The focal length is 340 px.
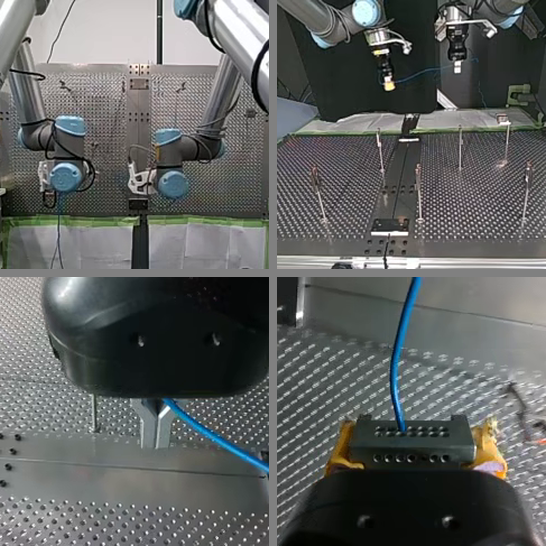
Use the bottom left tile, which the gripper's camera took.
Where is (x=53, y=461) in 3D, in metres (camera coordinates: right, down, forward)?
(-0.132, 0.081, 0.552)

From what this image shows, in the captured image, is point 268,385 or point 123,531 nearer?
point 123,531

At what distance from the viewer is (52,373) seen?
0.70 meters

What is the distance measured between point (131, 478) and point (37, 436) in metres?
0.18

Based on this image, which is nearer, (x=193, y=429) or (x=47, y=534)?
(x=47, y=534)

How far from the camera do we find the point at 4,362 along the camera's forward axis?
2.325 ft

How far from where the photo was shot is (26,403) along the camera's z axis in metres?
0.64

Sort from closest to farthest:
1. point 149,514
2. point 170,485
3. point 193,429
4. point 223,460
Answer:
point 149,514 < point 170,485 < point 223,460 < point 193,429

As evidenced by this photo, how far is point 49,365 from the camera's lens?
712 millimetres

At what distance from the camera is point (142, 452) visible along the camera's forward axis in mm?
578

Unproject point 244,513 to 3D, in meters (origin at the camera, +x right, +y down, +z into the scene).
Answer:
(0.166, 0.153, 0.515)

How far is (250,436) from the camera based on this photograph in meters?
0.62

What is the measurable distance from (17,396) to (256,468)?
44.9 centimetres

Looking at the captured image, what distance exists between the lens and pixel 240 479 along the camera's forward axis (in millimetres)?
556

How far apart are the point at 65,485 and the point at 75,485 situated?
0.051ft

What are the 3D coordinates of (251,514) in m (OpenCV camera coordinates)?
(0.176, 0.155, 0.516)

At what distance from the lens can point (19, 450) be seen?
561mm

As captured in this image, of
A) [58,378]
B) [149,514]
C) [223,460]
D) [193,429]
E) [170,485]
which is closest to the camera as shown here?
[149,514]

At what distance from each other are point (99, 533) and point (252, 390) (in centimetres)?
43.1

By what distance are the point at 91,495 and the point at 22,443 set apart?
15.3cm

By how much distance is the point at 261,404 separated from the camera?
0.68m

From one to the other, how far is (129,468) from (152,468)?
3.9cm

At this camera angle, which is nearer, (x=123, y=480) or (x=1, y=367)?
(x=123, y=480)
